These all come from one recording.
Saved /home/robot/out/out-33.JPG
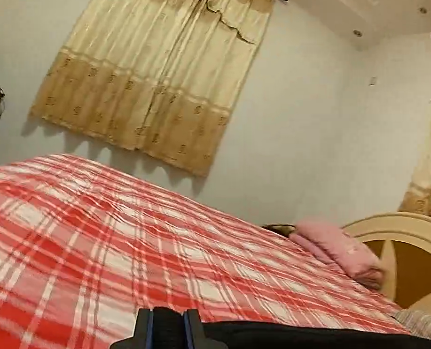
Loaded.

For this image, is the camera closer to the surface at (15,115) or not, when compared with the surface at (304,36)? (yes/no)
Yes.
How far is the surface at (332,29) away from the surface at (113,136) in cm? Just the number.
240
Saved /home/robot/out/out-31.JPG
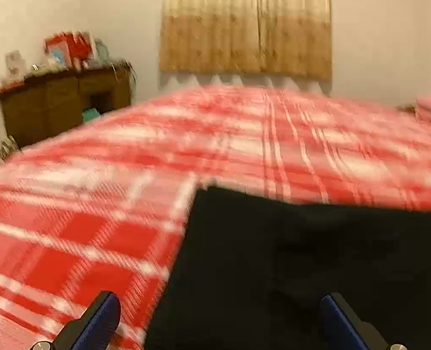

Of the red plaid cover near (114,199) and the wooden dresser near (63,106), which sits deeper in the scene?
wooden dresser
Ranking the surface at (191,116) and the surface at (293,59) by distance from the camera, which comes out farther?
surface at (293,59)
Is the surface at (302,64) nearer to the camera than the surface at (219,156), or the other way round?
surface at (219,156)
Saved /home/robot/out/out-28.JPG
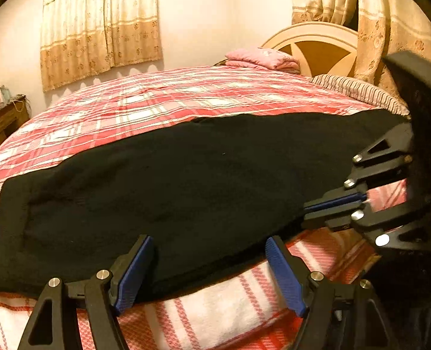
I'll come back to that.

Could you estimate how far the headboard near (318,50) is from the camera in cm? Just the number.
106
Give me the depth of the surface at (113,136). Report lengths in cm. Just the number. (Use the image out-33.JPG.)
209
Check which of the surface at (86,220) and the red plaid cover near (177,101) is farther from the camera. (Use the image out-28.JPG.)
red plaid cover near (177,101)
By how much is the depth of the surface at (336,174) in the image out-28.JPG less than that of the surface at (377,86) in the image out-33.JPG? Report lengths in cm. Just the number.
210
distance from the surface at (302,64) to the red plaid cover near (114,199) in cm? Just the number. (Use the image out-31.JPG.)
223
